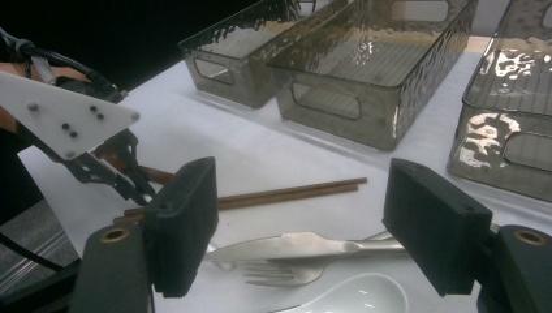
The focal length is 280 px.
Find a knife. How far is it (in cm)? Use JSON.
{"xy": [293, 244], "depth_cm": 21.9}
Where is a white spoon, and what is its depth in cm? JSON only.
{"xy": [370, 294], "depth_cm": 18.4}
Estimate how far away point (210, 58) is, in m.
0.388
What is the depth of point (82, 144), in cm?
20.2
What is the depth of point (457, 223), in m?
0.069
